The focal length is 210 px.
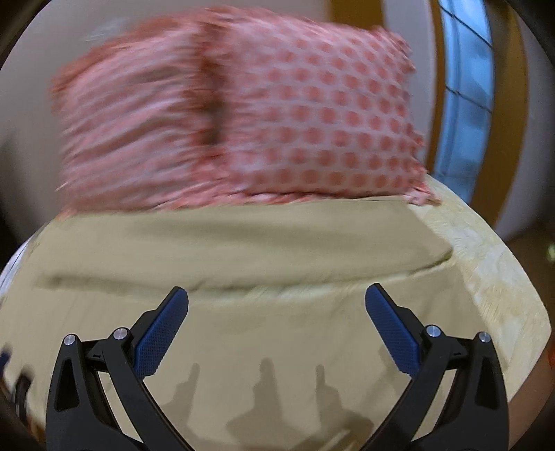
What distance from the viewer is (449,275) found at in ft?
0.70

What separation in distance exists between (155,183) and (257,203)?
210 mm

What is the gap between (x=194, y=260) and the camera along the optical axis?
26.2 cm

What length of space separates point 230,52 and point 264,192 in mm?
290

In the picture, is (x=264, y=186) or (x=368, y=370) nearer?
(x=368, y=370)

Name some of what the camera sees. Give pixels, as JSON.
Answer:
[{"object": "pale yellow patterned bedsheet", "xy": [485, 249]}, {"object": "window", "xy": [464, 93]}]

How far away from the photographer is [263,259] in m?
0.27

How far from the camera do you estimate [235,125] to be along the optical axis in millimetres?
339

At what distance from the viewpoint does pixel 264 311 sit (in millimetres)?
209

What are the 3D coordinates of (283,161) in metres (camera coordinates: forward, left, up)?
(0.358, -0.005, 0.113)

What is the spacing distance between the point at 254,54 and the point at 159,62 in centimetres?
20.6

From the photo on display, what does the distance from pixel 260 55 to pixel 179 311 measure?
1.302ft

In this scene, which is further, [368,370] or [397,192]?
[397,192]

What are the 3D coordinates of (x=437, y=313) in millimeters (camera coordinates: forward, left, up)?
(178, -178, -99)

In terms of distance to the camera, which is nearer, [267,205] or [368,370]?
[368,370]

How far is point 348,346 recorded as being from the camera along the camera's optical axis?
17.0 cm

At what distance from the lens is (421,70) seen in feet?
1.35

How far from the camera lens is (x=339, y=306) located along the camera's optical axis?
20.8 centimetres
